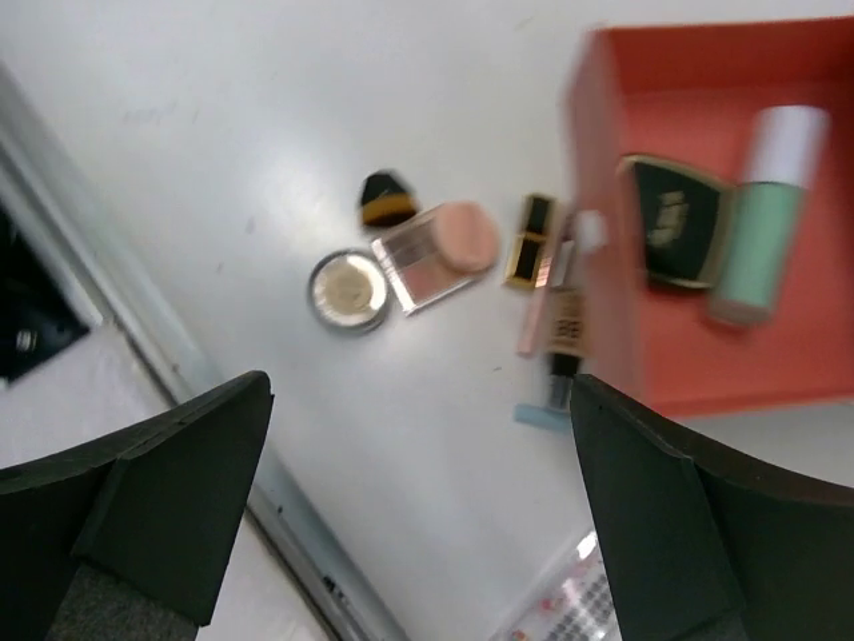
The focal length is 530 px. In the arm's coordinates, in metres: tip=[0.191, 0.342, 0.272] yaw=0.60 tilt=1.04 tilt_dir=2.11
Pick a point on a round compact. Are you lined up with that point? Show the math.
Round compact: pixel (350, 291)
Spot straight below the gripper: (403, 397)
Gap right in the picture ≈ -0.041 m
Gap up in the picture ≈ 0.076 m
Picture right, in the arm's axes = (cos(yaw), sin(yaw)) = (cos(0.60), sin(0.60)) = (0.825, 0.565)
Picture up, in the arm's axes = (-sin(yaw), cos(yaw)) = (-0.565, 0.825)
Move = gap right * picture right + gap up * picture up = -0.041 * (0.825, 0.565) + 0.076 * (-0.565, 0.825) = (-0.077, 0.040) m
New position = tip + move = (0.191, 0.342) + (-0.077, 0.040) = (0.114, 0.382) m
Distance to move = sqrt((-0.077)^2 + 0.040^2) = 0.087 m
Lined up (within 0.02 m)? 0.087 >= 0.02, so no
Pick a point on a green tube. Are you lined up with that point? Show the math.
Green tube: pixel (767, 254)
Spot straight below the gripper: (403, 397)
Gap right in the picture ≈ 0.179 m
Gap up in the picture ≈ 0.069 m
Picture right, in the arm's axes = (cos(yaw), sin(yaw)) = (cos(0.60), sin(0.60)) = (0.825, 0.565)
Picture up, in the arm's axes = (-sin(yaw), cos(yaw)) = (-0.565, 0.825)
Move = gap right * picture right + gap up * picture up = 0.179 * (0.825, 0.565) + 0.069 * (-0.565, 0.825) = (0.109, 0.158) m
New position = tip + move = (0.191, 0.342) + (0.109, 0.158) = (0.300, 0.500) m
Distance to move = sqrt(0.109^2 + 0.158^2) = 0.192 m
Lined up (within 0.02 m)? 0.192 >= 0.02, so no
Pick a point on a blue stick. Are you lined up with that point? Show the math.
Blue stick: pixel (541, 411)
Spot straight below the gripper: (403, 397)
Gap right in the picture ≈ 0.105 m
Gap up in the picture ≈ -0.011 m
Picture right, in the arm's axes = (cos(yaw), sin(yaw)) = (cos(0.60), sin(0.60)) = (0.825, 0.565)
Picture up, in the arm's axes = (-sin(yaw), cos(yaw)) = (-0.565, 0.825)
Move = gap right * picture right + gap up * picture up = 0.105 * (0.825, 0.565) + (-0.011) * (-0.565, 0.825) = (0.093, 0.050) m
New position = tip + move = (0.191, 0.342) + (0.093, 0.050) = (0.284, 0.392) m
Distance to move = sqrt(0.093^2 + 0.050^2) = 0.106 m
Lined up (within 0.02 m)? 0.106 >= 0.02, so no
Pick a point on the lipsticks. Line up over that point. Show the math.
Lipsticks: pixel (534, 241)
Spot straight below the gripper: (403, 397)
Gap right in the picture ≈ 0.100 m
Gap up in the picture ≈ 0.120 m
Picture right, in the arm's axes = (cos(yaw), sin(yaw)) = (cos(0.60), sin(0.60)) = (0.825, 0.565)
Picture up, in the arm's axes = (-sin(yaw), cos(yaw)) = (-0.565, 0.825)
Move = gap right * picture right + gap up * picture up = 0.100 * (0.825, 0.565) + 0.120 * (-0.565, 0.825) = (0.015, 0.155) m
New position = tip + move = (0.191, 0.342) + (0.015, 0.155) = (0.206, 0.497) m
Distance to move = sqrt(0.015^2 + 0.155^2) = 0.156 m
Already lined up (within 0.02 m)? 0.156 >= 0.02, so no
